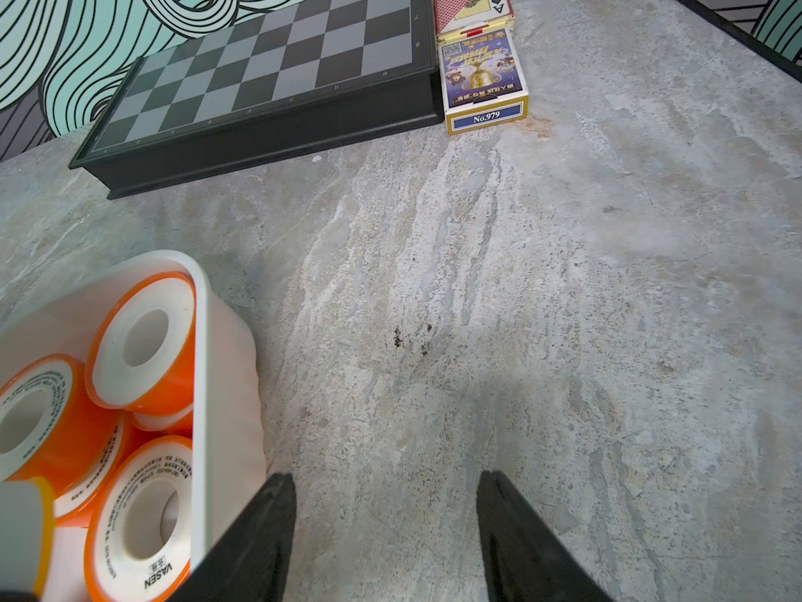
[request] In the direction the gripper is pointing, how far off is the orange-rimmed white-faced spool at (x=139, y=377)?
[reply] Roughly 6.9 centimetres
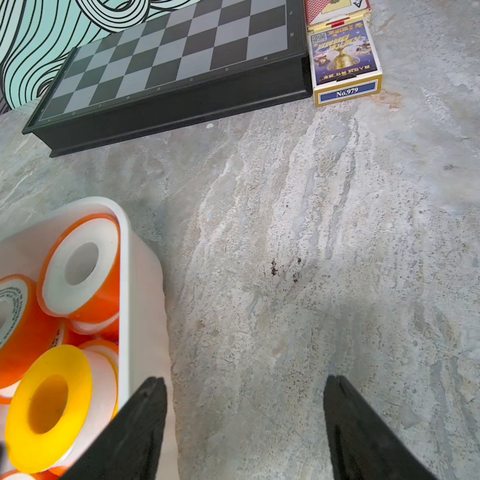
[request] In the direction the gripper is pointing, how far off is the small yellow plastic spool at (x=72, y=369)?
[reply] Roughly 4.3 centimetres
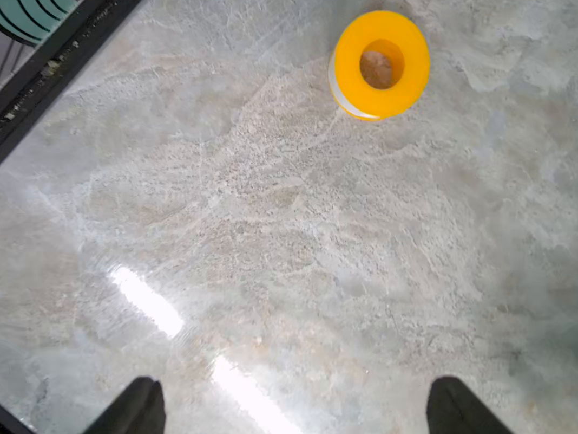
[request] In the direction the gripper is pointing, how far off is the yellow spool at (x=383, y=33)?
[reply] Roughly 18.0 centimetres
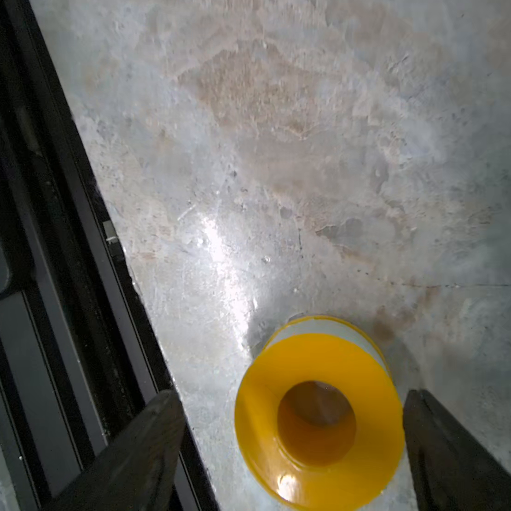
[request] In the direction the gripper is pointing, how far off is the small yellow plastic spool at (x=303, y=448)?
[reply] Roughly 0.7 centimetres
